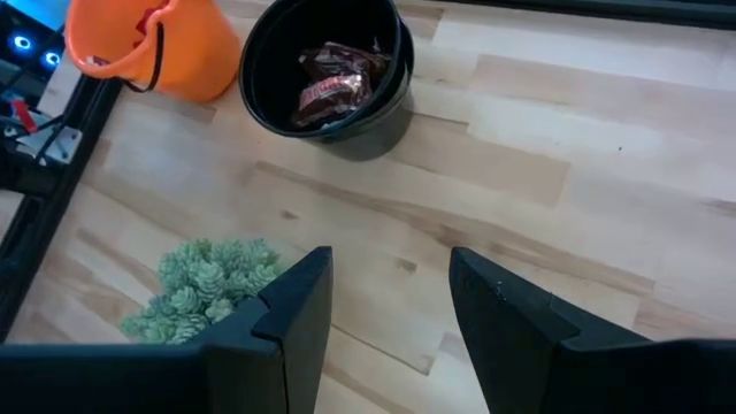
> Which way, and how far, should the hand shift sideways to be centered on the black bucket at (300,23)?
7.2 cm to the left
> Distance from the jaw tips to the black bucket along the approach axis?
29.0 cm
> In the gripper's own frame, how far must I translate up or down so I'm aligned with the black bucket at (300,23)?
9.2 cm up
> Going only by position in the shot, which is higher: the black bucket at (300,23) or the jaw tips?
the black bucket at (300,23)
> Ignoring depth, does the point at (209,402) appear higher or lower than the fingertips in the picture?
lower
